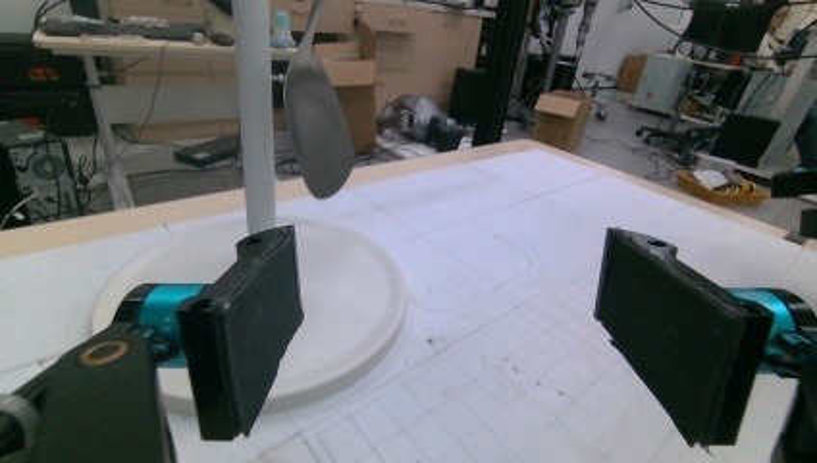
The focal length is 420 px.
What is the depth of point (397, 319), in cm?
29.1
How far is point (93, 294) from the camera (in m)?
0.29
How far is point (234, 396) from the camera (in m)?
0.07
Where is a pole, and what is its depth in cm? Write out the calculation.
Position in the image: (255, 116)
Edges: (240, 116), (273, 115)
Span in pixels = sqrt((273 - 240)^2 + (116 - 115)^2) = 33 px
Physical span ≈ 1.8 cm
Distance from the camera = focal length * physical span / span in pixels = 420 * 1.8 / 33 = 22.9 cm
